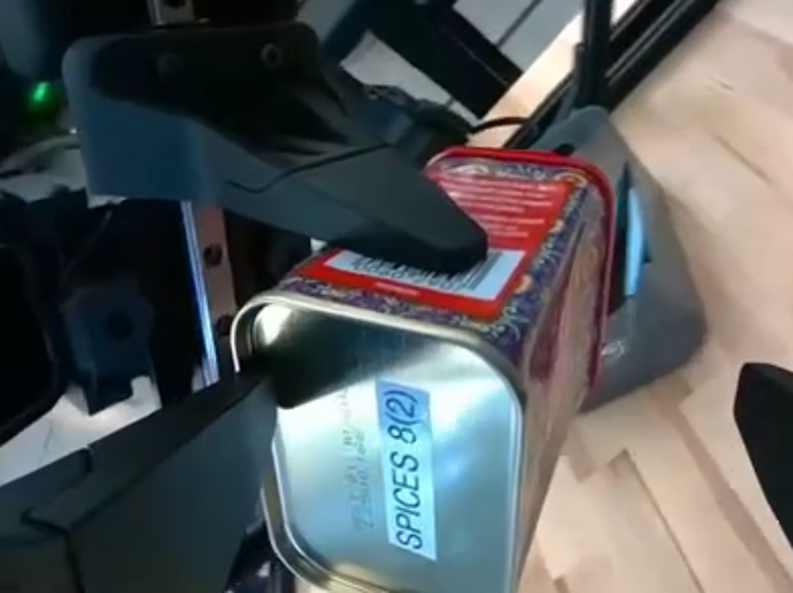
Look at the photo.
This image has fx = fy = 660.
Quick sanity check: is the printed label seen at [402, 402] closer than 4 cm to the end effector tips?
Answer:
Yes
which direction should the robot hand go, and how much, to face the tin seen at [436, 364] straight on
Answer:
1.1 cm left; 1.1 cm up
